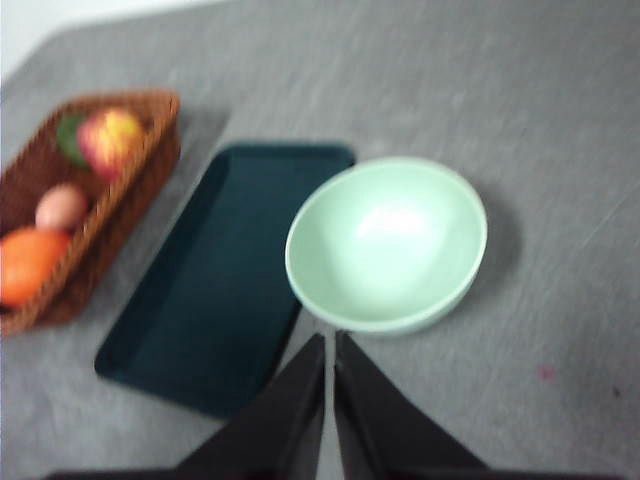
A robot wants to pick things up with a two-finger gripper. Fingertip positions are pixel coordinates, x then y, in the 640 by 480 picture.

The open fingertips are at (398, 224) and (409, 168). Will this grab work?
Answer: Yes

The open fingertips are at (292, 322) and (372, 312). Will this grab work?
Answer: No

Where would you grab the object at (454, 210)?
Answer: [[274, 268], [348, 275]]

